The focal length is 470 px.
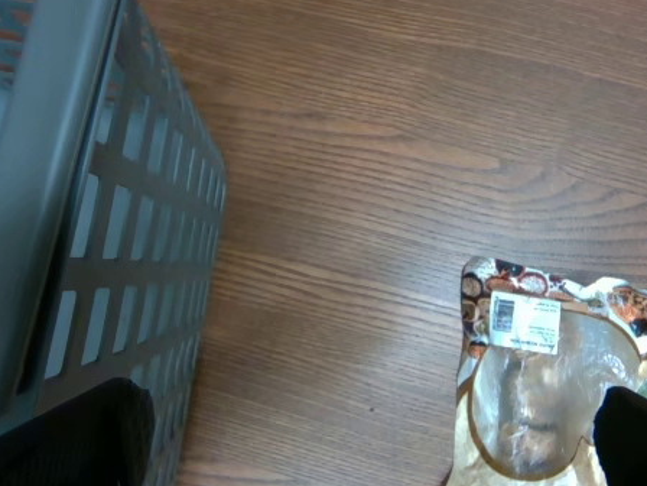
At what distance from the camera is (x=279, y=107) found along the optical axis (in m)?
0.391

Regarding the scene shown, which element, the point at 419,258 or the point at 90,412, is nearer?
the point at 90,412

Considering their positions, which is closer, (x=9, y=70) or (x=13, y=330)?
(x=13, y=330)

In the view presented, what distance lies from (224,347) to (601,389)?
0.279 meters

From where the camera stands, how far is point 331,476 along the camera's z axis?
36.4cm

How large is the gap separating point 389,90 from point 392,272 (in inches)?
5.91

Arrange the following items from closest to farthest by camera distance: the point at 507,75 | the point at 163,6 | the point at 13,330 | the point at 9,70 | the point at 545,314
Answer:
1. the point at 13,330
2. the point at 545,314
3. the point at 9,70
4. the point at 507,75
5. the point at 163,6

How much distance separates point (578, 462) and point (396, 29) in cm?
35.8

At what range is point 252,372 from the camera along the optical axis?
1.232 ft

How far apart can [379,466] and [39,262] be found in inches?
12.56

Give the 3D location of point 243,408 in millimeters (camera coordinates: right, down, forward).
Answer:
(-61, 129, 374)

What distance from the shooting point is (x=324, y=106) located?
15.25 inches

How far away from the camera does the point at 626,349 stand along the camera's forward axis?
301 mm

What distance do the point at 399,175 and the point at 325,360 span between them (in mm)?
159

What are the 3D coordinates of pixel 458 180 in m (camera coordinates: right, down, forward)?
(0.110, -0.051, 0.373)

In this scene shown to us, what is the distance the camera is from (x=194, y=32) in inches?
15.83

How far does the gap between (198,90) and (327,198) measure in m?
0.140

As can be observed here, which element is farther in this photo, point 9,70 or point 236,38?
point 236,38

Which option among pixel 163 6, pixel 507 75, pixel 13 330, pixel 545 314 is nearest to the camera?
pixel 13 330

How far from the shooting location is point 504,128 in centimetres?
37.3

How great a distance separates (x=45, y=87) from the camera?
0.374 ft

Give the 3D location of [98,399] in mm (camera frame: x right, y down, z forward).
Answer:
(-39, 28, 87)

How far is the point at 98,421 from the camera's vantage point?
8.6cm
